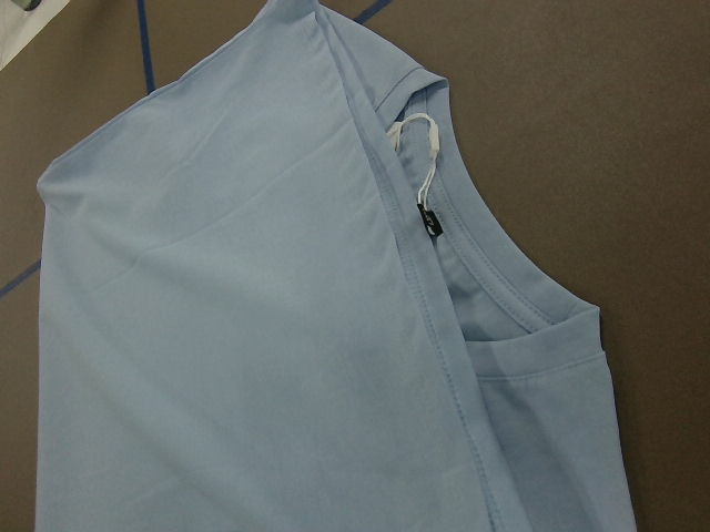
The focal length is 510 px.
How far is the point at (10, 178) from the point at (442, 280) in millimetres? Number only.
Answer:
544
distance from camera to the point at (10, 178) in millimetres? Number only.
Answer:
574
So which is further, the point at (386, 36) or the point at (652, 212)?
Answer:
point at (386, 36)
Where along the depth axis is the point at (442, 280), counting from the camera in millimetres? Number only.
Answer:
259
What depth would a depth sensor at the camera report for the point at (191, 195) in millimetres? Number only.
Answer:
390
